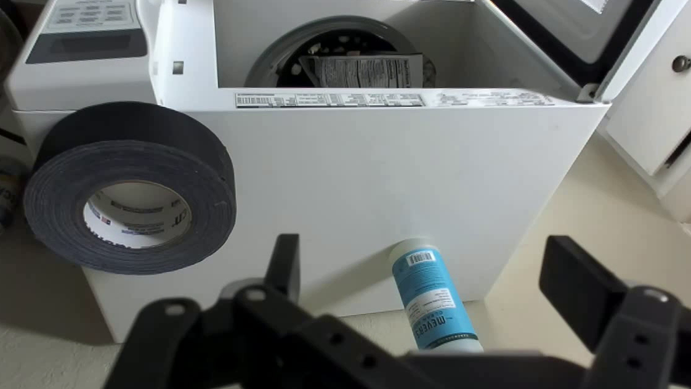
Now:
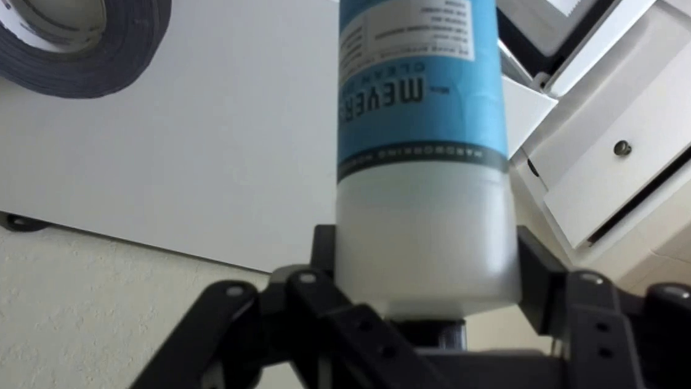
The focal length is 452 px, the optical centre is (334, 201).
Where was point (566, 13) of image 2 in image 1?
[597, 9]
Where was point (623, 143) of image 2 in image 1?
[681, 58]
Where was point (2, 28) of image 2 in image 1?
[113, 245]
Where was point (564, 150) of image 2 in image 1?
hidden
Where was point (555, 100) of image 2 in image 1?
[609, 104]
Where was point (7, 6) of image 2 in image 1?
[107, 222]
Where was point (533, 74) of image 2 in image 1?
[580, 84]
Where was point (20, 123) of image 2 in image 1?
[135, 281]
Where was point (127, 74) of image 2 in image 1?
[219, 239]
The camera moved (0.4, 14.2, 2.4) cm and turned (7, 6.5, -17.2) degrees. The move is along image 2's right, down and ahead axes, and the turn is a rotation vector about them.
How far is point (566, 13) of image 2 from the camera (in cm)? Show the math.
Match in image 1: (597, 9)
Lens distortion: small
With the camera's turn undone = (597, 9) rotated by (-7, -6.5, 17.2) degrees = (558, 150)
Shift in y = 150 − 13 = 137 px
Pixels from centre = 150 − 201 = -51 px
Depth = (focal length × move down − pixels from centre × move ahead) / shift = (452 × 14.2 − (-51) × 2.4) / 137 = (6418.4 − (-122.4)) / 137 = 6540.8 / 137 = 47.7 cm
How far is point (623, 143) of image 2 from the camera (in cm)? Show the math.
Match in image 1: (681, 58)
Lens distortion: small
With the camera's turn undone = (681, 58) rotated by (-7, -6.5, 17.2) degrees = (617, 215)
Shift in y = 215 − 143 = 72 px
Pixels from centre = 215 − 201 = 14 px
Depth = (focal length × move down − pixels from centre × move ahead) / shift = (452 × 14.2 − 14 × 2.4) / 72 = (6418.4 − 33.6) / 72 = 6384.8 / 72 = 88.7 cm
